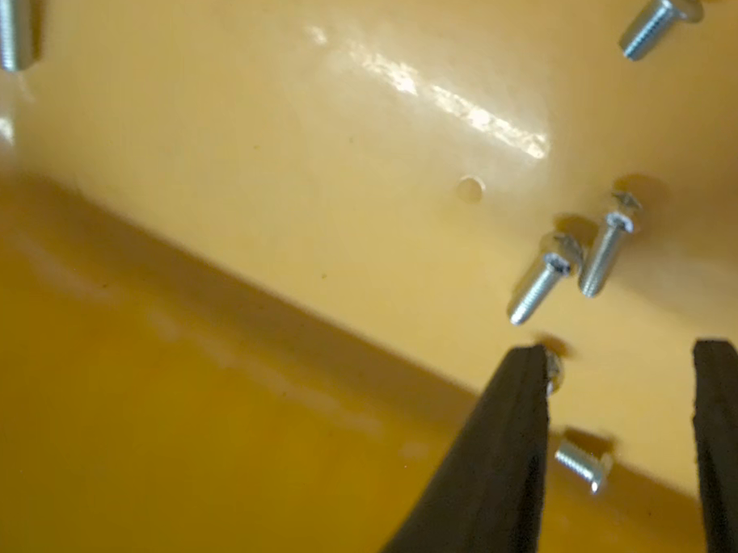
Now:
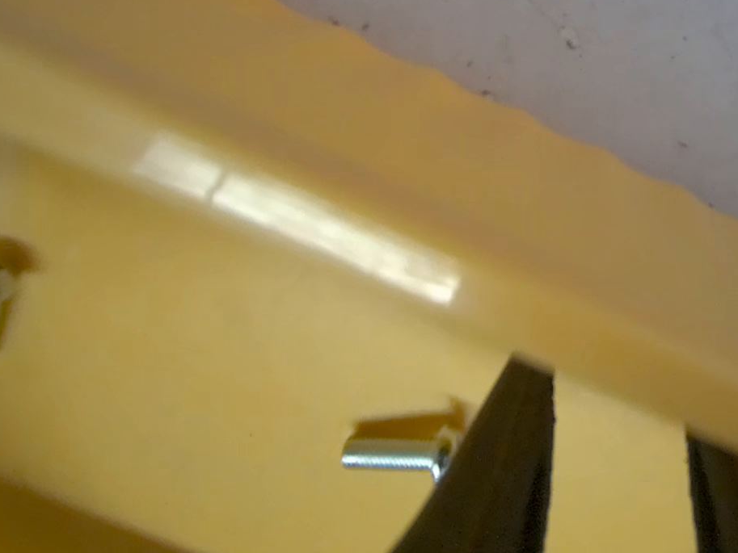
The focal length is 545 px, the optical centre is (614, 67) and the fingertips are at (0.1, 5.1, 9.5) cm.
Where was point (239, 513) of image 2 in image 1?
[256, 234]
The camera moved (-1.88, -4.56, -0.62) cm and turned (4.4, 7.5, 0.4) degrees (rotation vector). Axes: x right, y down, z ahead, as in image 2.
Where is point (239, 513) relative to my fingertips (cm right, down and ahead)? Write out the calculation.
Match in image 1: (256, 234)
Lens distortion: small, but non-square pixels can throw off triangulation
Depth ~ 12.1 cm
Right of the camera ~ -8.3 cm
Down from the camera ~ 9.3 cm
From the fingertips = (right, down, depth) - fingertips = (-8.3, 9.3, 12.1) - (0.1, 5.1, 9.5) = (-8.4, 4.2, 2.6) cm
Between the fingers? no
